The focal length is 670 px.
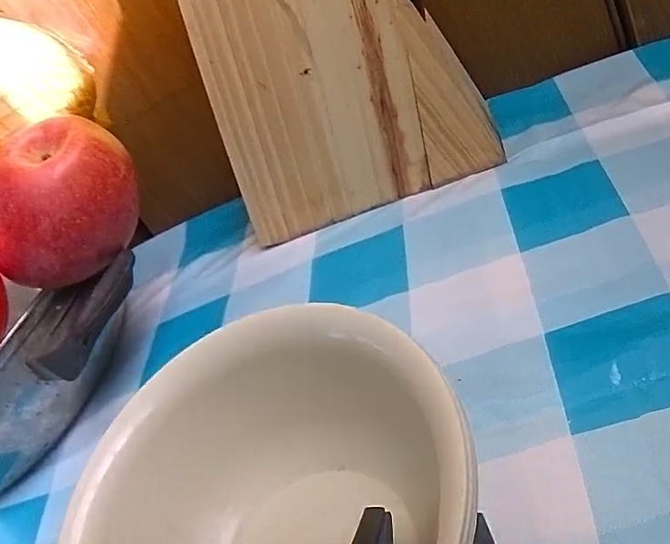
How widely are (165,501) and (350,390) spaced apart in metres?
0.059

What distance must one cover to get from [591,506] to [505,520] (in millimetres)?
29

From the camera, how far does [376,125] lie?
36.2cm

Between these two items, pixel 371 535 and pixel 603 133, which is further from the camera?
pixel 603 133

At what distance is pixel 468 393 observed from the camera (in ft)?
0.837

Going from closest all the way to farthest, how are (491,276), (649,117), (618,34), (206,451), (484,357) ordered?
(206,451) < (484,357) < (491,276) < (649,117) < (618,34)

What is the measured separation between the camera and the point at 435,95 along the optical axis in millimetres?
349

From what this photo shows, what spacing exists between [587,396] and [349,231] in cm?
19.0

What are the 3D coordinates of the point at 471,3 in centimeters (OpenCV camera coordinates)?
(7.8, -16.9, 39.0)

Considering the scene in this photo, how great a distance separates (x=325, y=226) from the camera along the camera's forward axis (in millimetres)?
404

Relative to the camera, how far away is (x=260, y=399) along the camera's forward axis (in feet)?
0.563

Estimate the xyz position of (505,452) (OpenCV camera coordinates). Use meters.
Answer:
(0.060, 0.063, 0.226)

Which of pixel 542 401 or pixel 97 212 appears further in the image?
pixel 97 212

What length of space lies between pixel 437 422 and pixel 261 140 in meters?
0.271

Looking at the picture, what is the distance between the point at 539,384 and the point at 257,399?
0.392 feet

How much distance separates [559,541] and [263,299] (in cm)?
22.6

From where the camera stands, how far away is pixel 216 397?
6.81 inches

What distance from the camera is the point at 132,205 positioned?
32.5 cm

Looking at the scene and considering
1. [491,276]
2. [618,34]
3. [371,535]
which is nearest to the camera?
[371,535]

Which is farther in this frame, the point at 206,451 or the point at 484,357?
the point at 484,357

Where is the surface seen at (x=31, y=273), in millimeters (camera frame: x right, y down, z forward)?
(-147, -3, 304)

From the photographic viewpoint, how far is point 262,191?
39.2 centimetres

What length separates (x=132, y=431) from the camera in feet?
0.555
